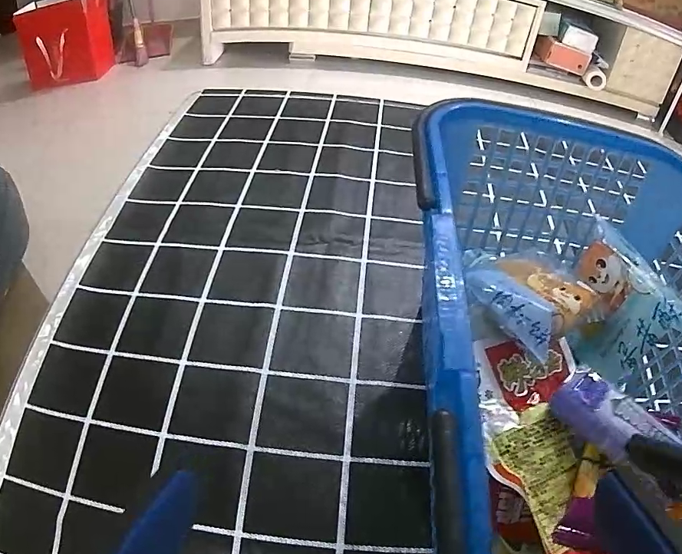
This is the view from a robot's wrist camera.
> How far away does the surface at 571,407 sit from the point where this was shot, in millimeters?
roughly 198 mm
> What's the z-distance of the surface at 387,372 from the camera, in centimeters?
roughly 26.9 cm
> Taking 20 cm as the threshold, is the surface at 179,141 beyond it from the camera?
yes
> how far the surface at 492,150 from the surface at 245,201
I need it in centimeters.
roughly 20.1 cm
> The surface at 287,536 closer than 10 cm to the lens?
no
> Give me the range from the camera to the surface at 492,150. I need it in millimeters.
roughly 242 mm
